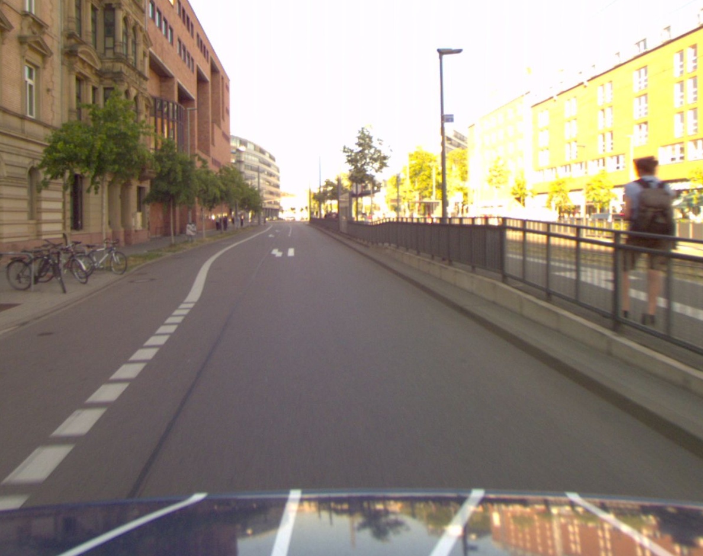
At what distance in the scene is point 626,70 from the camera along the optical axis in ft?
191

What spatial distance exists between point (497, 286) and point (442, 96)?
494 cm

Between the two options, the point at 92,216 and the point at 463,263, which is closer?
the point at 463,263

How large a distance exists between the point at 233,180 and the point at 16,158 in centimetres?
3888

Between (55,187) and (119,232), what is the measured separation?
22.4 feet

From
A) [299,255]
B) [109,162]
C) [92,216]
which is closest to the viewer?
[109,162]

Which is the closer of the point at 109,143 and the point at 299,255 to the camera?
the point at 109,143

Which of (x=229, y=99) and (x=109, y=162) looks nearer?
(x=109, y=162)

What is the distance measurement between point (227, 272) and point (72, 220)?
11.0 m

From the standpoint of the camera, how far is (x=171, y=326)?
8433 mm

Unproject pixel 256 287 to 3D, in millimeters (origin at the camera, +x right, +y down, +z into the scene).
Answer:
(-2368, 194, 12823)

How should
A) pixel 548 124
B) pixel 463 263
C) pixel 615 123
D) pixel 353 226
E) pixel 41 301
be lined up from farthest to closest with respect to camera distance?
pixel 548 124, pixel 615 123, pixel 353 226, pixel 41 301, pixel 463 263

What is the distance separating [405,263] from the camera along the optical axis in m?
14.7

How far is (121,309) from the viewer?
10.1 meters

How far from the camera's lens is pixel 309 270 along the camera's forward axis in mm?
16123

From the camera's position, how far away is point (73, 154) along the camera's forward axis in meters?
16.2

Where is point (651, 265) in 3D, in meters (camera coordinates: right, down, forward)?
(2.87, -0.16, 5.62)

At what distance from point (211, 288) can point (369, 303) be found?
477 centimetres

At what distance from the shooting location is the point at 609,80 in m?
61.5

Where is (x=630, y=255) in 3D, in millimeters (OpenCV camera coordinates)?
(2690, -248, 5640)

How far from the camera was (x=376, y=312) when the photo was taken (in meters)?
9.19

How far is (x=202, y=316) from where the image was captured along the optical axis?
9.14 m

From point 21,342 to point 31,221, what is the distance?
14570mm
